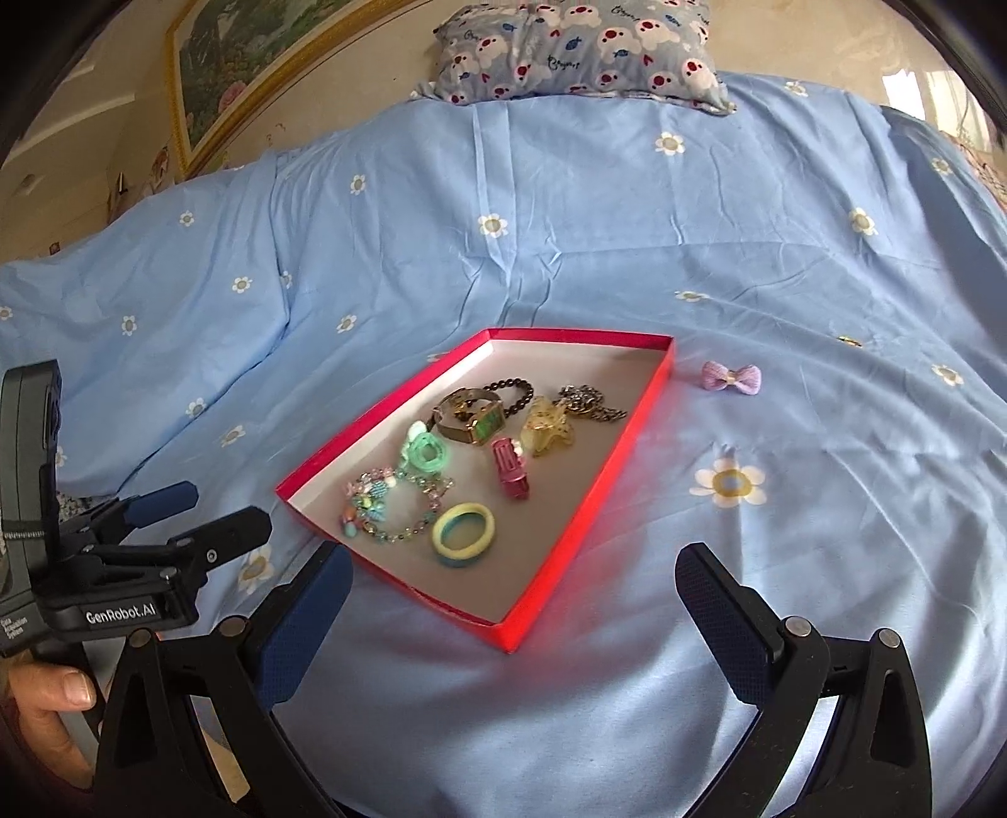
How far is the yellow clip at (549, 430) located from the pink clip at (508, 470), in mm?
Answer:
The straight-line distance between the yellow clip at (549, 430) and the pink clip at (508, 470) is 44 millimeters.
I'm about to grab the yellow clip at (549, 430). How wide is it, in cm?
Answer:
To grasp the yellow clip at (549, 430), the gripper must open about 3.3 centimeters.
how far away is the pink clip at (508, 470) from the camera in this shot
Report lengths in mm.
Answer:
The distance from the camera to the pink clip at (508, 470) is 237 millimeters.
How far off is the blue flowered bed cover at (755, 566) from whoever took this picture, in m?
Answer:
Along the camera's viewing axis, the blue flowered bed cover at (755, 566) is 0.148 meters out.
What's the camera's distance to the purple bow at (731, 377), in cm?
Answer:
In camera coordinates, the purple bow at (731, 377) has a depth of 25.5 centimeters.
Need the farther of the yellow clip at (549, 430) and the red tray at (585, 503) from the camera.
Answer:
Of the two, the yellow clip at (549, 430) and the red tray at (585, 503), the farther is the yellow clip.
